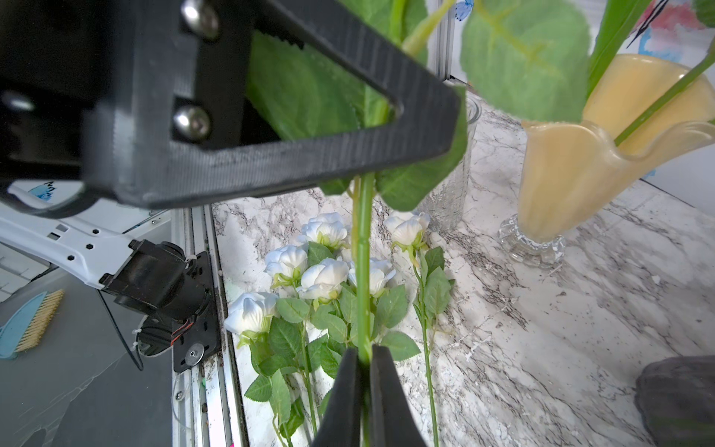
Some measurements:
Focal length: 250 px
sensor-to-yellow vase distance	22.7 cm.
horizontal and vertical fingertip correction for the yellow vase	Right 19.7 cm / up 2.5 cm.
